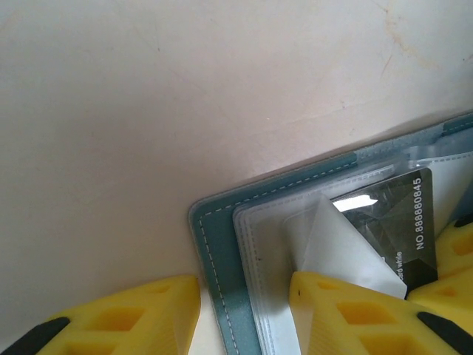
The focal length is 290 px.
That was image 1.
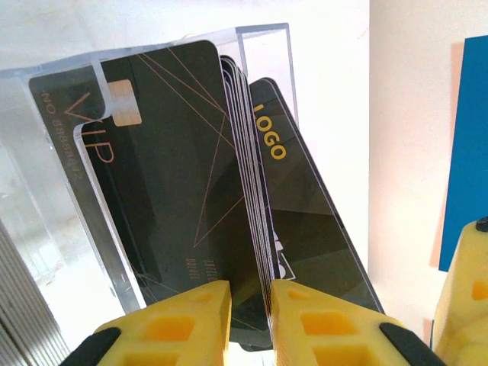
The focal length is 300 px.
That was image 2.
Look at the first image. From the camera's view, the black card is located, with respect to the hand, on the right.
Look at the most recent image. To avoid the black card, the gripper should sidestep right.
